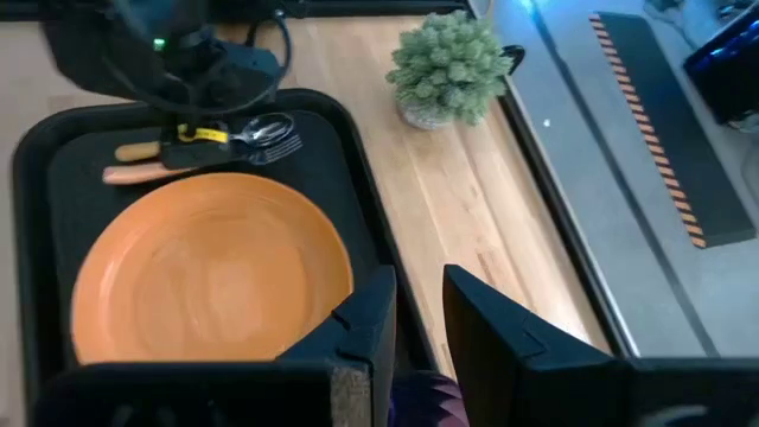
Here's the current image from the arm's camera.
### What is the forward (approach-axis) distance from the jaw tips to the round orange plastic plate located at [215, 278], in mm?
Approximately 254 millimeters

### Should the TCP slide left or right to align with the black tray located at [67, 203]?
Left

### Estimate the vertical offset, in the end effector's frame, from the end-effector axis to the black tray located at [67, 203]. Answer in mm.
Down: 71 millimeters

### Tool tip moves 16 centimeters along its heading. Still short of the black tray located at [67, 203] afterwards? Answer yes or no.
Yes

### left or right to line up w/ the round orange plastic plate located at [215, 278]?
Left

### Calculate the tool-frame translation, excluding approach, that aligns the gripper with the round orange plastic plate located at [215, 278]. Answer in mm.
Left: 190 millimeters; down: 147 millimeters

